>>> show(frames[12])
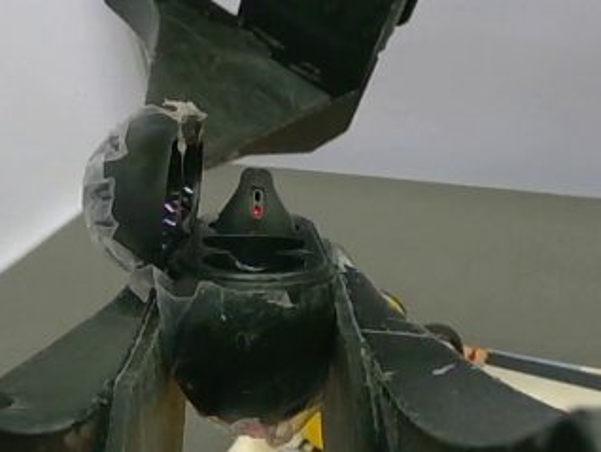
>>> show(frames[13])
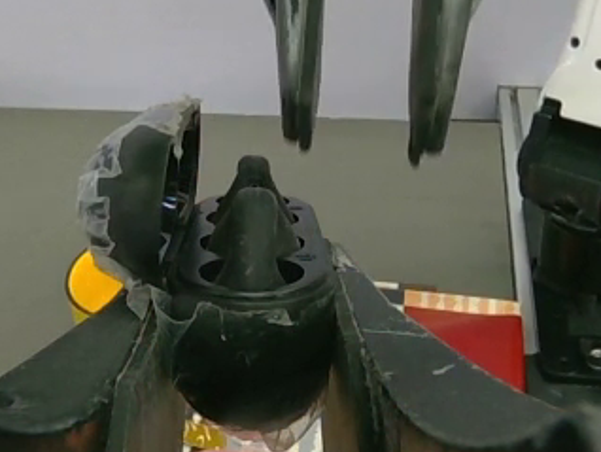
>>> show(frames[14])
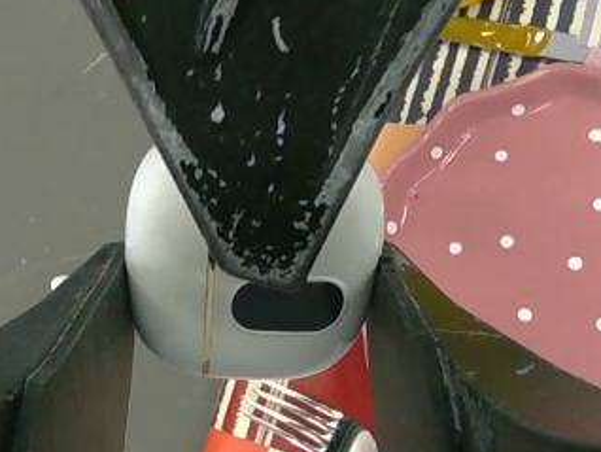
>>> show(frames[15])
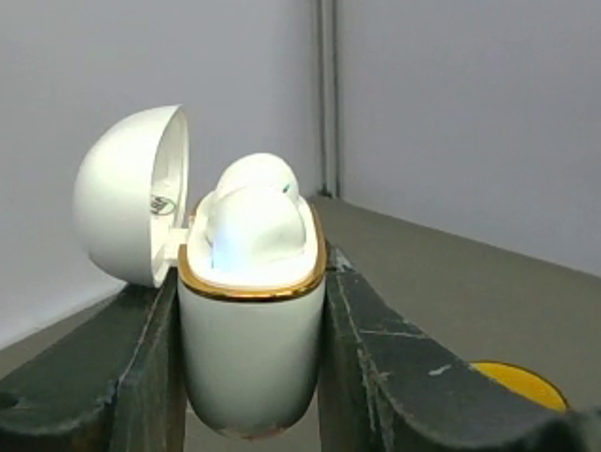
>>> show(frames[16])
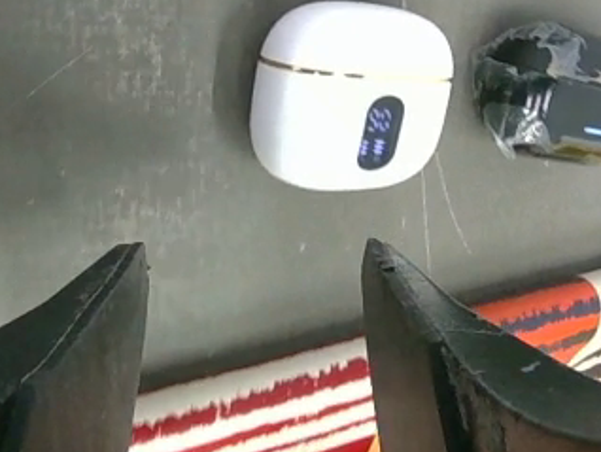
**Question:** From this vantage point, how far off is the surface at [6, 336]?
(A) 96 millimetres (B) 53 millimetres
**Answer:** (A)

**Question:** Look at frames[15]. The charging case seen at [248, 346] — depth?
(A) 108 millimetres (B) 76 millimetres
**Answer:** (A)

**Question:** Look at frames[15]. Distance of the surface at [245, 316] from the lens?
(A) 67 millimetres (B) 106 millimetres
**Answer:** (B)

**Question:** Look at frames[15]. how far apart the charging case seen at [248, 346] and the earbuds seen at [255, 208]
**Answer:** 20 millimetres

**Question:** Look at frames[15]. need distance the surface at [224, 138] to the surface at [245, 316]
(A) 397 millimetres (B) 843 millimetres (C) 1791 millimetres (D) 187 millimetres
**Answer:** (B)

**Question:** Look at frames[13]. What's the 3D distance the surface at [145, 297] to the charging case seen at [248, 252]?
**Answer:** 18 millimetres

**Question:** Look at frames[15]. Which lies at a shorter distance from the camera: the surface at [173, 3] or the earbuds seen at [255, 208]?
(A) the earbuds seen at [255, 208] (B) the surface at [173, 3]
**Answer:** (A)

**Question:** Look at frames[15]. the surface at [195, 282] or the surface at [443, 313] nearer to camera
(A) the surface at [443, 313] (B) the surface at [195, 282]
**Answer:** (B)

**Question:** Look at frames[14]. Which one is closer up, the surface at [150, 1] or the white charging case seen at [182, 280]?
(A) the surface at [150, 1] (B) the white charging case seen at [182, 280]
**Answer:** (A)

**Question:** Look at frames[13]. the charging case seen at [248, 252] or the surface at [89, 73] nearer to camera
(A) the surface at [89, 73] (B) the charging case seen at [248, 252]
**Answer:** (B)

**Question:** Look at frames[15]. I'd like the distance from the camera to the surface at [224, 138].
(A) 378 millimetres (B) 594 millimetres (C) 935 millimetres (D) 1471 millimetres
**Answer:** (C)

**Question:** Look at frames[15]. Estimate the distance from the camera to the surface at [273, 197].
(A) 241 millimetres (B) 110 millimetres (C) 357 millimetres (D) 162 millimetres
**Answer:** (B)

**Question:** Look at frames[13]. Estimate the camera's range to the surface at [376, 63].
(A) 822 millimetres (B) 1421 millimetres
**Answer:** (A)

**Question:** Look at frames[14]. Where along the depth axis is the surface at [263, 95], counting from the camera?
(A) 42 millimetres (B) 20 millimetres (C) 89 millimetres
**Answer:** (C)

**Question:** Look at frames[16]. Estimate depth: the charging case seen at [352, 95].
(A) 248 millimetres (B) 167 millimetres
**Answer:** (B)

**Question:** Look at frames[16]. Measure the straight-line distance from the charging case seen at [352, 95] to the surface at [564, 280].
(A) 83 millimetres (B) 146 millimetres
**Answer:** (B)

